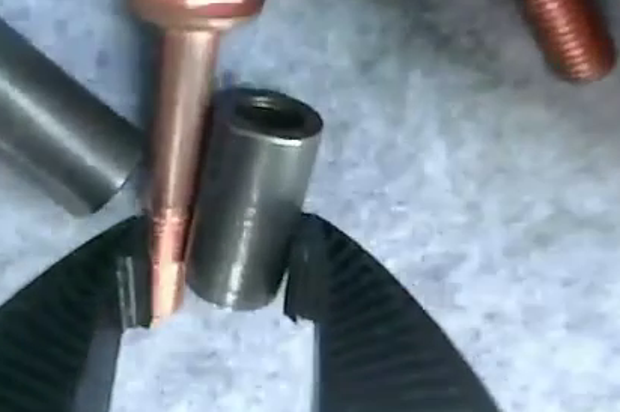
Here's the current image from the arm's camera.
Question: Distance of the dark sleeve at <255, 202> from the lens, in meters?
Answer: 0.123

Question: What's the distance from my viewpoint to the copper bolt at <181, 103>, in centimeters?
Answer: 12.4

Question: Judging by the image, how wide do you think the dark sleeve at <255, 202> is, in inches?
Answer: 0.8

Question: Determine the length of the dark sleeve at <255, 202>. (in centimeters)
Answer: 4.2

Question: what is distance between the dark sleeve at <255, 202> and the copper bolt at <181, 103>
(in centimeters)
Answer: 2.2

